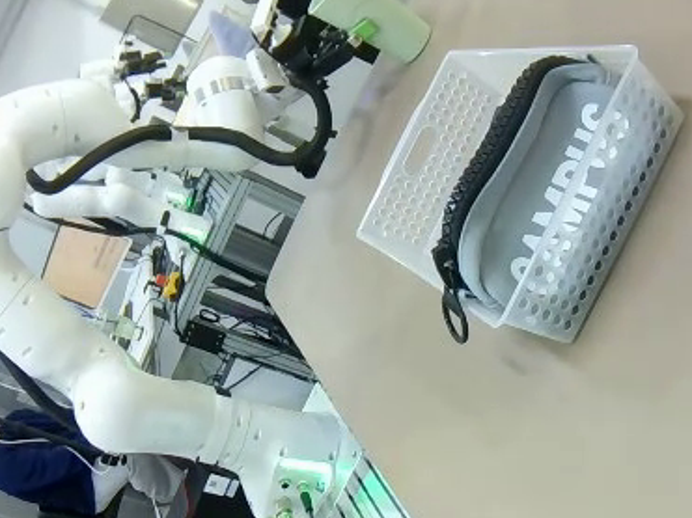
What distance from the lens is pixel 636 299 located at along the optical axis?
422mm

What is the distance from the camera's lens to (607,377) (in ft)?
1.37

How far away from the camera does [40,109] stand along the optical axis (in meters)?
0.83

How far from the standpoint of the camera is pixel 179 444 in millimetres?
889

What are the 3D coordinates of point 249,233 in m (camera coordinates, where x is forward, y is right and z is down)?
(2.327, -0.337, -0.090)

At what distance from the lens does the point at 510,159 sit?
0.46 m

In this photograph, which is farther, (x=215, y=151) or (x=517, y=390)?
(x=215, y=151)

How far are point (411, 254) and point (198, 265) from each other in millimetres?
1633

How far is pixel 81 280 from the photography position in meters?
3.17

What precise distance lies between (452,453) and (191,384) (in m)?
0.50

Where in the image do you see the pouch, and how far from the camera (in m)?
(530, 163), 0.471 m

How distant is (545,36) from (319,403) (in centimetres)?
68.6

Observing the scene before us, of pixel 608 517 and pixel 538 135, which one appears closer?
pixel 608 517

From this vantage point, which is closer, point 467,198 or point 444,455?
point 467,198

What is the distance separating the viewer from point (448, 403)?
56.5 centimetres

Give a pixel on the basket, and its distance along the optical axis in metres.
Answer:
[616, 183], 0.437 metres

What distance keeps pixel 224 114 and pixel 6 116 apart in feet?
1.10

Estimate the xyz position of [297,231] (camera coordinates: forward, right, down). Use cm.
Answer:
(108.7, -7.9, -4.4)

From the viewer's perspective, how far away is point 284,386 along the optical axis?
2.60 metres
